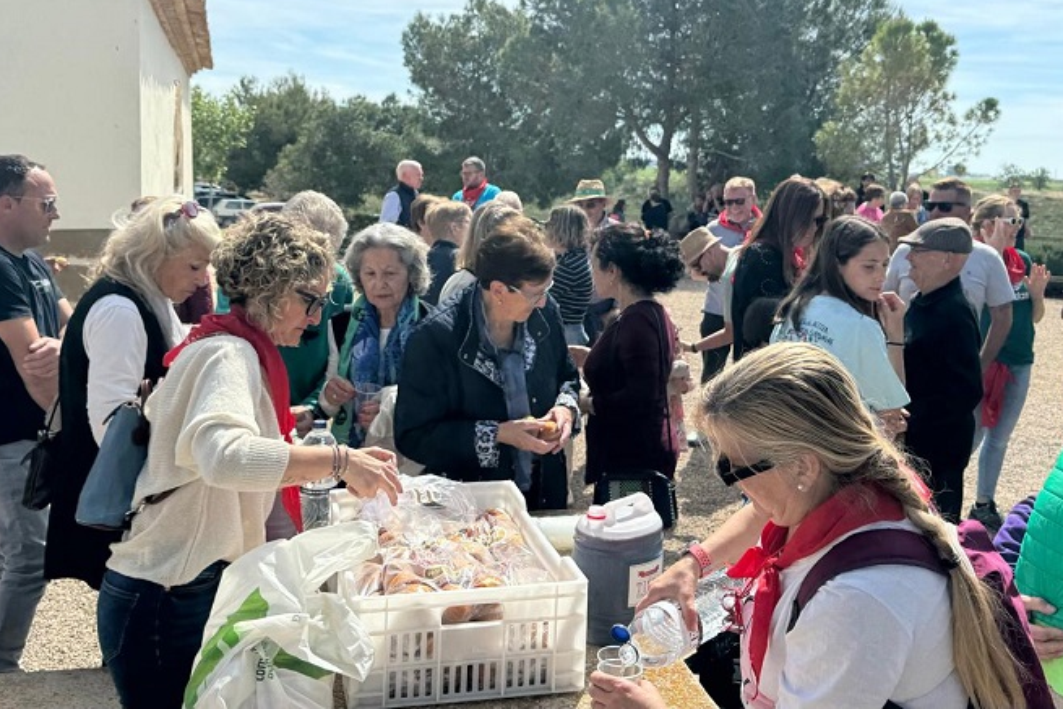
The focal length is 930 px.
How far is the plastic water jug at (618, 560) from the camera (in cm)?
240.0
